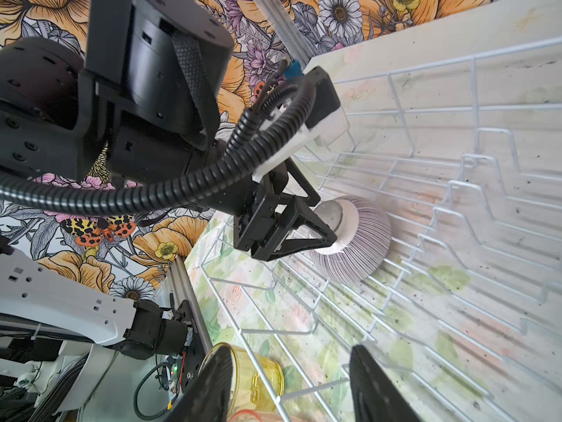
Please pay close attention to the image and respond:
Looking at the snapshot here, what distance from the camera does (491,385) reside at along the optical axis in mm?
182

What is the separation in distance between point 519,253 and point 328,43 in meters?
0.690

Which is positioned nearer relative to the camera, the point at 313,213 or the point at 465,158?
the point at 313,213

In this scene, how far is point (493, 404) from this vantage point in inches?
6.94

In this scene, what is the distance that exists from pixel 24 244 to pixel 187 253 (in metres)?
0.369

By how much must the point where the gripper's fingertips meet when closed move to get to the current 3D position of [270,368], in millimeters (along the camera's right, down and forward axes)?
(-16, 145, 221)

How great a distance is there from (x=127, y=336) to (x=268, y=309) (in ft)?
0.775

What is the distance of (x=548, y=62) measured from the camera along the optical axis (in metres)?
0.268

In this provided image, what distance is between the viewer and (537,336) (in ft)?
0.584

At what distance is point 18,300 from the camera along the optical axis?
290 millimetres

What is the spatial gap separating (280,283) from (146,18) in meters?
0.349

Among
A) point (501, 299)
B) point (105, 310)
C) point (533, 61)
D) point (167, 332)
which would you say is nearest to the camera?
point (501, 299)

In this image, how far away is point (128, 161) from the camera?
0.175m

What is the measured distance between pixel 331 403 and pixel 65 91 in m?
0.358

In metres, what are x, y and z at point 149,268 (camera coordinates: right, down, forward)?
(-0.405, 0.169, 0.740)

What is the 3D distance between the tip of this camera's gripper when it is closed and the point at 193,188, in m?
0.073

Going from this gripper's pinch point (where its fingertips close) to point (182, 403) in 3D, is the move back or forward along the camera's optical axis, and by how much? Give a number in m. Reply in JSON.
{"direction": "back", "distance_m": 0.028}

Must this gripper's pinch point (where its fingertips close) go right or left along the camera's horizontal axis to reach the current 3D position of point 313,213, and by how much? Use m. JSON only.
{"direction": "right", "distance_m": 0.028}

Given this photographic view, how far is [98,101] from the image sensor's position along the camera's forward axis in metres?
0.158

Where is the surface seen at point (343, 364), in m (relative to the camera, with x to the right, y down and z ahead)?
(0.075, 0.171, 0.270)

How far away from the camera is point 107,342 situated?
14.80 inches

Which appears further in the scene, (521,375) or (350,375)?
(521,375)

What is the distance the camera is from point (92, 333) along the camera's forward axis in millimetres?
356

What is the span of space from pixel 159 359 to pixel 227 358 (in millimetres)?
599

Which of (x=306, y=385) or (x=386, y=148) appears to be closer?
(x=306, y=385)

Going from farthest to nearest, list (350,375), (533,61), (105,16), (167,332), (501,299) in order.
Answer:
1. (167,332)
2. (533,61)
3. (501,299)
4. (105,16)
5. (350,375)

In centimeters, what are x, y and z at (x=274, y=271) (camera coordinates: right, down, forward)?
(-1.1, 10.3, 42.3)
